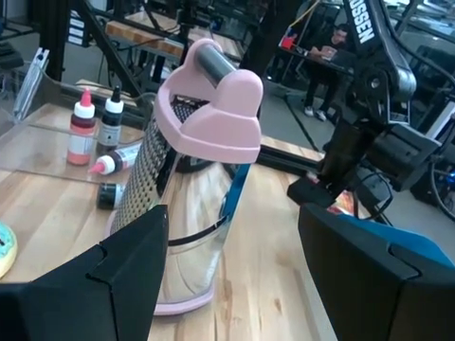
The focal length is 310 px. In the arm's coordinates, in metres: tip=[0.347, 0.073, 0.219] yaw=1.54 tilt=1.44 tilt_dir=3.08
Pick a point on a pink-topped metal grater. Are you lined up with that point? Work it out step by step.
Pink-topped metal grater: at (193, 170)
Where the gripper would land if lowered vertically: below the picture
Offset right in the picture ≈ -0.011 m
Offset up in the picture ≈ 0.133 m
Picture right, in the arm's axes = (cos(yaw), sin(yaw)) = (cos(1.54), sin(1.54)) = (0.031, 1.000)
Picture up, in the arm's axes = (-sin(yaw), cos(yaw)) = (-1.000, 0.031)
Move = offset right × picture right + offset up × picture up = -0.011 × (0.031, 1.000) + 0.133 × (-1.000, 0.031) = (-0.133, -0.007) m
New position = tip + move = (0.347, 0.073) + (-0.133, -0.007) = (0.214, 0.066) m
Length of the move = √((-0.133)² + (-0.007)²) = 0.133 m
Lined up (within 0.02 m)? 0.133 ≥ 0.02, so no
